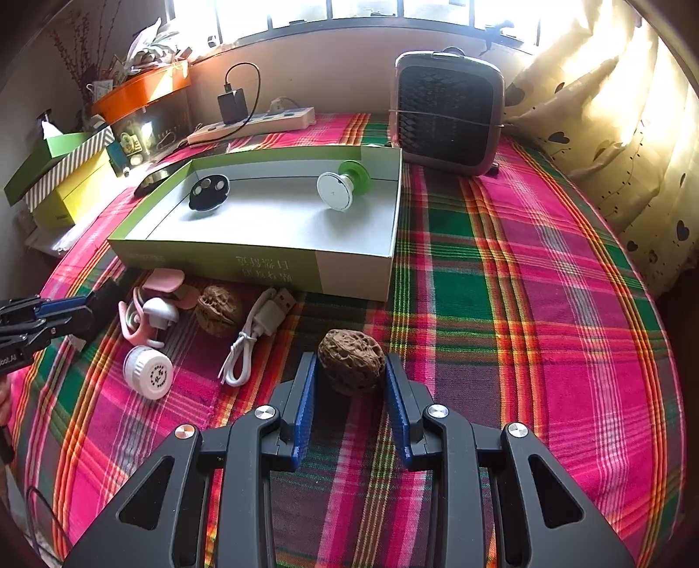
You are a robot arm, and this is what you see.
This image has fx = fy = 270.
The estimated depth of point <219, 451> from the camera is 0.061 m.
distance from point <311, 84> to point <311, 118> is roughly 0.134 m
From the viewpoint of this photo, point <384, 213> is 0.208 m away.
The front-to-back separation from point <495, 396> back to point <311, 118> is 0.294 m.
Looking through the camera, point <311, 84> is about 0.443 m away.
Point <324, 313> sits 0.153 m from the camera.
